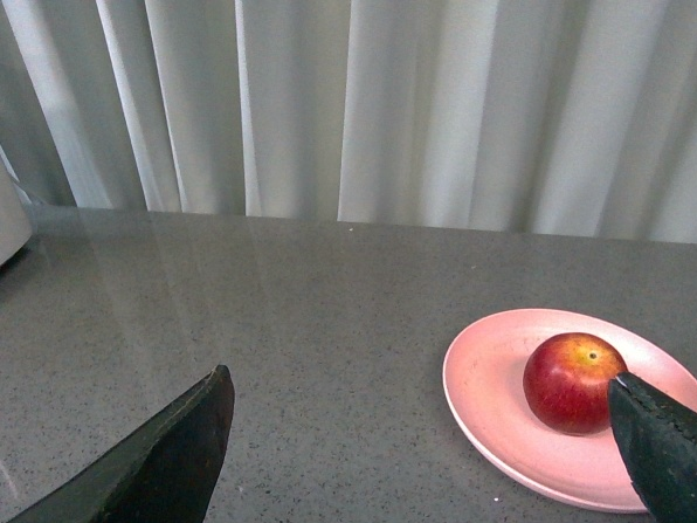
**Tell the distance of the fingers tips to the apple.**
29.1 cm

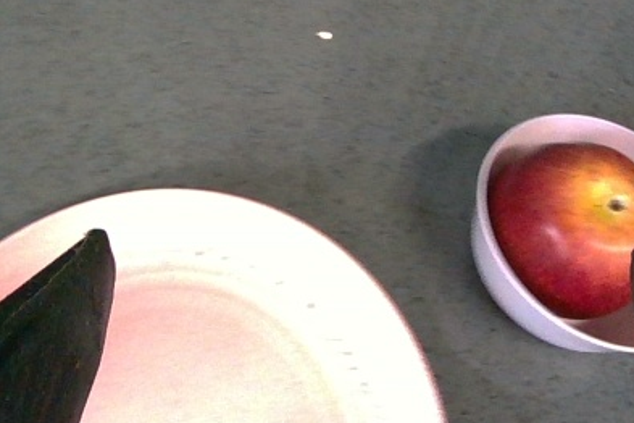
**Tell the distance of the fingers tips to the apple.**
21.4 cm

